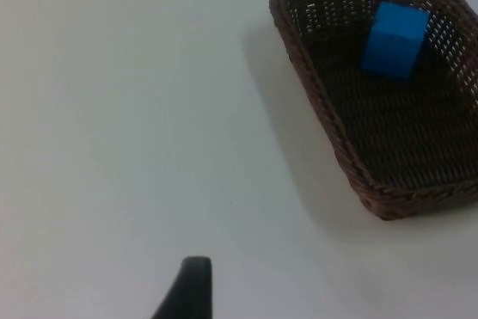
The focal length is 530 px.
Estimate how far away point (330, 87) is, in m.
0.544
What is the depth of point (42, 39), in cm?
63.8
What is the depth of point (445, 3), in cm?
54.8
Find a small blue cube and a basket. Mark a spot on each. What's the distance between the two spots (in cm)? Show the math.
Small blue cube: pixel (398, 29), depth ≈ 51.2 cm
Basket: pixel (402, 135), depth ≈ 49.7 cm
Gap in the image plane ≈ 10.2 cm
Depth gap = 51.2 - 49.7 = 1.5 cm
Total distance = sqrt(gap in the image plane^2 + depth gap^2) = sqrt(10.2^2 + 1.5^2) = 10.3 cm
